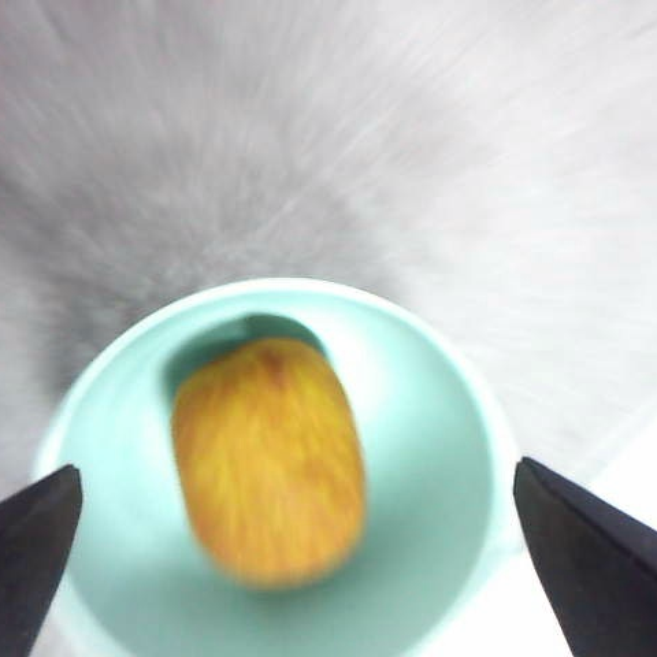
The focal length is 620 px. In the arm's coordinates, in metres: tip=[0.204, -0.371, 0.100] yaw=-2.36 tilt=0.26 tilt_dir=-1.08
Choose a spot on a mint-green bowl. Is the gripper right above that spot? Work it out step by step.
Mint-green bowl: at (143, 591)
Going straight down, the gripper lands at: (292, 421)
Gap right in the image ≈ -0.044 m
Gap up in the image ≈ -0.052 m
Image right, in the arm's axes = (cos(yaw), sin(yaw)) = (cos(-2.36), sin(-2.36)) = (-0.710, -0.704)
Image up, in the arm's axes = (-sin(yaw), cos(yaw)) = (0.704, -0.710)
Move = gap right * image right + gap up * image up = -0.044 * (-0.710, -0.704) + (-0.052) * (0.704, -0.710) = (-0.005, 0.068) m
New position = tip + move = (0.204, -0.371) + (-0.005, 0.068) = (0.199, -0.303) m
Length of the move = sqrt((-0.005)^2 + 0.068^2) = 0.068 m
Lined up (within 0.02 m)? 0.068 >= 0.02, so no
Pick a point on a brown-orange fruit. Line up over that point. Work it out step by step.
Brown-orange fruit: at (267, 448)
Going straight down, the gripper lands at: (292, 421)
Gap right in the image ≈ -0.007 m
Gap up in the image ≈ -0.007 m
Image right, in the arm's axes = (cos(yaw), sin(yaw)) = (cos(-2.36), sin(-2.36)) = (-0.710, -0.704)
Image up, in the arm's axes = (-sin(yaw), cos(yaw)) = (0.704, -0.710)
Move = gap right * image right + gap up * image up = -0.007 * (-0.710, -0.704) + (-0.007) * (0.704, -0.710) = (0.000, 0.010) m
New position = tip + move = (0.204, -0.371) + (0.000, 0.010) = (0.204, -0.361) m
Length of the move = sqrt(0.000^2 + 0.010^2) = 0.010 m
Lined up before the move (within 0.02 m)? 0.010 < 0.02, so yes
